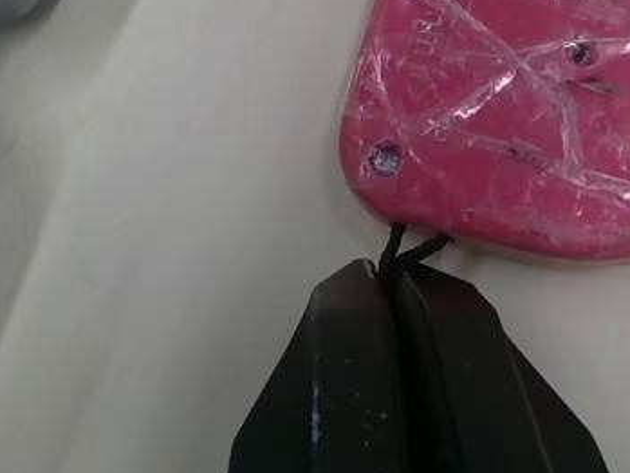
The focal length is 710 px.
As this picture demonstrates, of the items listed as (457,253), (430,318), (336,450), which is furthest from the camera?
(457,253)

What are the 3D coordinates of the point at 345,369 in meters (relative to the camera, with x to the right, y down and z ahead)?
(0.003, 0.013, 0.070)

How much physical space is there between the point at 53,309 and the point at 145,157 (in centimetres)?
2.8

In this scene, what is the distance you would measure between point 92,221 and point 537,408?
0.077 metres

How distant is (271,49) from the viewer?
4.55 inches

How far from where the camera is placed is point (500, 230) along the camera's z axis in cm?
9.2

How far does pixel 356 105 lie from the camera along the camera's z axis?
0.094m

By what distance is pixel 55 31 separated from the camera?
12.2cm

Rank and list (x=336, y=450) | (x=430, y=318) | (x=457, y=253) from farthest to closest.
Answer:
(x=457, y=253)
(x=430, y=318)
(x=336, y=450)

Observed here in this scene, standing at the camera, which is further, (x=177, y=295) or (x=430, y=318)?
(x=177, y=295)

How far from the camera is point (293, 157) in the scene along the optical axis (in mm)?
112

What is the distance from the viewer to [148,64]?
0.118 meters

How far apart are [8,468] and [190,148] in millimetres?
58

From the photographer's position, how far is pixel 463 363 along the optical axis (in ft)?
0.239

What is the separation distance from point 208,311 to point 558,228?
53mm

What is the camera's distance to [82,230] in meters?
0.115

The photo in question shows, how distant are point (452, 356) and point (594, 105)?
0.040 m

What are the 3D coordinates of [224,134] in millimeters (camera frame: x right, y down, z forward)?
(-15, -16, 114)

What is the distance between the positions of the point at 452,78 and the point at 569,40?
1.6cm

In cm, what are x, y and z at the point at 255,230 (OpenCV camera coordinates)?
(-0.9, -0.1, 11.0)

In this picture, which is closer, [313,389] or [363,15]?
[313,389]

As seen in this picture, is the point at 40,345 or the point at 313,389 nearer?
the point at 313,389

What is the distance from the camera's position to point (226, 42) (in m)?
0.117
